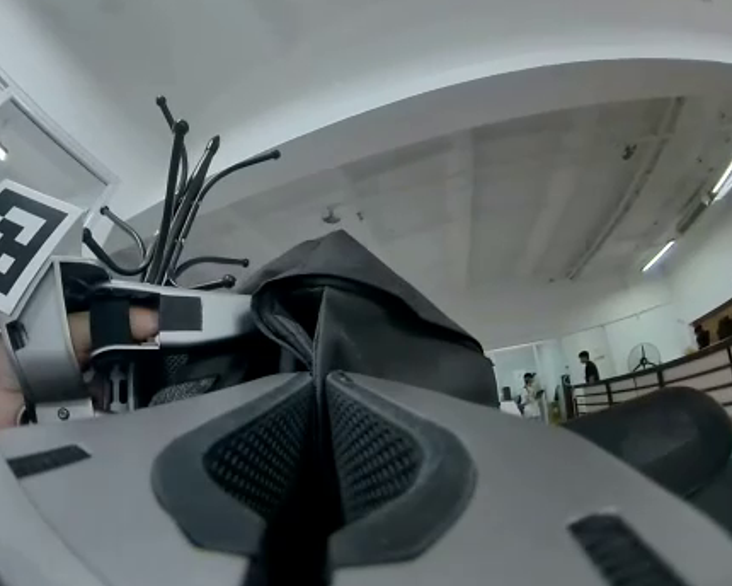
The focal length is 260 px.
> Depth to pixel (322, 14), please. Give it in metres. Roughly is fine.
0.95 metres.
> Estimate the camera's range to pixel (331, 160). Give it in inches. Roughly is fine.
39 inches.
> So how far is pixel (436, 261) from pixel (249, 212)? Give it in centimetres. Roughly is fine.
316 centimetres.
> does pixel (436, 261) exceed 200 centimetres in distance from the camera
Yes.
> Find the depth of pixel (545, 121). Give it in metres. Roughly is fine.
2.24 metres.
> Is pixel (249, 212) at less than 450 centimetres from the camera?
Yes.
